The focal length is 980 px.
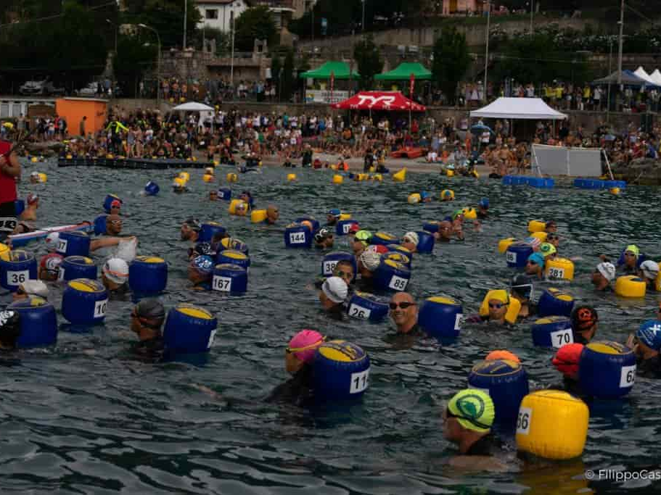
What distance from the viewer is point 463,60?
203 feet

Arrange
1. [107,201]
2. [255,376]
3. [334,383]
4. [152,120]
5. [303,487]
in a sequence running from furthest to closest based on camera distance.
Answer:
[152,120]
[107,201]
[255,376]
[334,383]
[303,487]

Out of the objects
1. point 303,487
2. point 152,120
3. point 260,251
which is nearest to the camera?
point 303,487

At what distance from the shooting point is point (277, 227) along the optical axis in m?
26.3

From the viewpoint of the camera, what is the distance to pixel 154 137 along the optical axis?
55485 millimetres

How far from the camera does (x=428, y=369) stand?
12850 millimetres

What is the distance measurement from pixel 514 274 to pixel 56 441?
1285 cm

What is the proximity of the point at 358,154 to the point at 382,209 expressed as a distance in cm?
2192

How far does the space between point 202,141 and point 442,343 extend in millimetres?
44086

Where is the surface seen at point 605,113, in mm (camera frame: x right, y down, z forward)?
(15204, -7421, 53977)

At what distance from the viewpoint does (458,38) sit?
63.4 m

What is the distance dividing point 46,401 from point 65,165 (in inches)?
1519

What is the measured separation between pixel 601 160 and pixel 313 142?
18.1 metres

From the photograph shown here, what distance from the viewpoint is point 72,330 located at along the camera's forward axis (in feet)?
44.4

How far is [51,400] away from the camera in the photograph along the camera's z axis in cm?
1075

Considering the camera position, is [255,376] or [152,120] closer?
[255,376]

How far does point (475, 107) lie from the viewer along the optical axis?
59651mm

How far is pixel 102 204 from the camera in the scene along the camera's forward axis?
3139 cm

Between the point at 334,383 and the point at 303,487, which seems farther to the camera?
the point at 334,383

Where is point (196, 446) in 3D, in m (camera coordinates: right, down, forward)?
(-1.32, 1.96, 9.60)

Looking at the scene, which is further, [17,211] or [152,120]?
[152,120]

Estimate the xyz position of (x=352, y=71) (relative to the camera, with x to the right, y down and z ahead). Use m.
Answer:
(1.63, -12.77, 70.86)

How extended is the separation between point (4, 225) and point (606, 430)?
37.8ft
